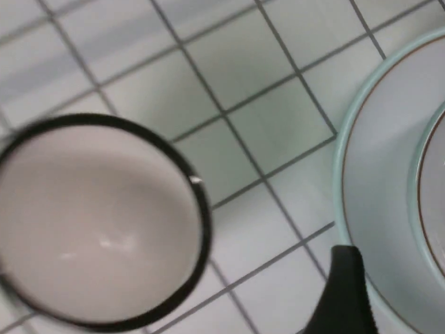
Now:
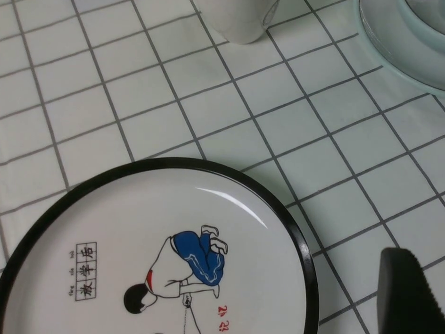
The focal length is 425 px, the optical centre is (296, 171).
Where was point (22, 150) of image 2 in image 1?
out of view
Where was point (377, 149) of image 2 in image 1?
out of view
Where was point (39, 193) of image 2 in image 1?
out of view
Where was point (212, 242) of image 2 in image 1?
out of view
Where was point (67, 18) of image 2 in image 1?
out of view
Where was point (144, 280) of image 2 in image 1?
out of view
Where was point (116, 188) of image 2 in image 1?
out of view
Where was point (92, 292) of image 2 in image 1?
out of view
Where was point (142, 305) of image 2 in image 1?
out of view
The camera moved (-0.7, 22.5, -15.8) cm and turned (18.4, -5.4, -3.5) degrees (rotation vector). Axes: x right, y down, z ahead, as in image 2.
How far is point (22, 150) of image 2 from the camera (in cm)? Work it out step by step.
Match in image 1: out of view, so can't triangulate
Estimated depth ≈ 32.1 cm
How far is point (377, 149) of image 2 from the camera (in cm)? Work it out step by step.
Match in image 1: out of view, so can't triangulate
Estimated depth ≈ 33.4 cm
